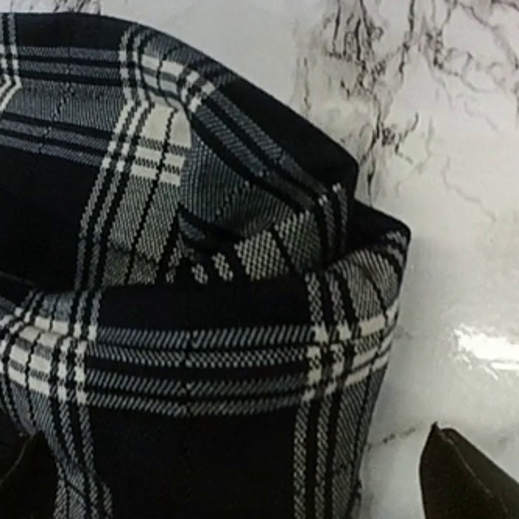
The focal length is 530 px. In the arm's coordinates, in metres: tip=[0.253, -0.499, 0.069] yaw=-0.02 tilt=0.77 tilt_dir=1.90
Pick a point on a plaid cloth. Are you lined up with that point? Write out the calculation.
Plaid cloth: pixel (180, 391)
Going straight down, the gripper lands at: (243, 462)
Offset right in the picture ≈ -0.010 m
Offset up in the picture ≈ 0.016 m
Picture right, in the arm's axes = (cos(yaw), sin(yaw)) = (cos(-0.02), sin(-0.02)) = (1.000, -0.020)
Picture up, in the arm's axes = (-sin(yaw), cos(yaw)) = (0.020, 1.000)
Move = offset right * picture right + offset up * picture up = -0.010 * (1.000, -0.020) + 0.016 * (0.020, 1.000) = (-0.010, 0.016) m
New position = tip + move = (0.253, -0.499) + (-0.010, 0.016) = (0.243, -0.483) m
Distance to move = sqrt((-0.010)^2 + 0.016^2) = 0.019 m
Lined up (within 0.02 m)? 0.019 < 0.02, so yes
